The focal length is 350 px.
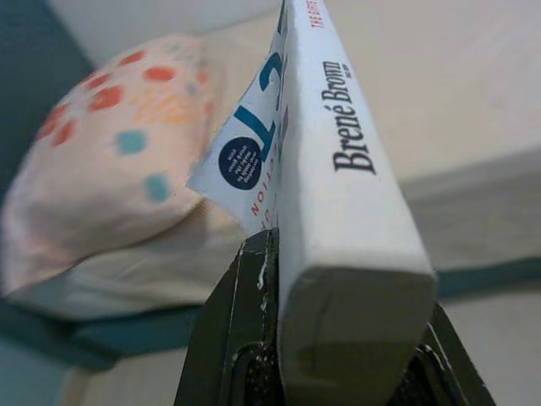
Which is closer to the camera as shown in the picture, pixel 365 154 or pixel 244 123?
pixel 365 154

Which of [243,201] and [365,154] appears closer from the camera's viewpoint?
[365,154]

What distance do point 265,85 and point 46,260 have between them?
0.581m

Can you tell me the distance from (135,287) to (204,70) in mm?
516

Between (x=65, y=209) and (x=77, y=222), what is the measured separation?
2.6 cm

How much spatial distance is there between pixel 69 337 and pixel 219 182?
818mm

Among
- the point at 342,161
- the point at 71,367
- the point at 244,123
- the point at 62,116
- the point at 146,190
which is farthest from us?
the point at 71,367

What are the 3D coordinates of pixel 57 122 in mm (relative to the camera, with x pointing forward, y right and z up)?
(634, -395, 151)

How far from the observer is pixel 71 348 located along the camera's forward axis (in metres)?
0.795

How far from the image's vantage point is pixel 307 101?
7.5 centimetres

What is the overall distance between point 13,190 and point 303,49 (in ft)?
2.187

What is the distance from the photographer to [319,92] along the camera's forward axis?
0.078 meters

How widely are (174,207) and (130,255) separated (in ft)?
0.533

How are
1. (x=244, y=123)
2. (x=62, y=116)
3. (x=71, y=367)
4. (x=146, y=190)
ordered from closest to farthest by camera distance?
(x=244, y=123) < (x=146, y=190) < (x=62, y=116) < (x=71, y=367)

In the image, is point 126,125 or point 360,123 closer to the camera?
point 360,123

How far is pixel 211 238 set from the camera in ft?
1.855

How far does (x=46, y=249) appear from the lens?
57.3 cm

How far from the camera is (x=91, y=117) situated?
0.593 meters

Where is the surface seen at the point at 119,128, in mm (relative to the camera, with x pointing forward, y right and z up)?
(558, -245, 123)

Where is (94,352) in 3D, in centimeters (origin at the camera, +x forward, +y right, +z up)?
(84.5, -43.4, -36.6)

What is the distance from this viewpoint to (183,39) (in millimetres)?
868

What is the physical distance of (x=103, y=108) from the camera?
0.601 m

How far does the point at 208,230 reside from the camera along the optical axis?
1.849 ft
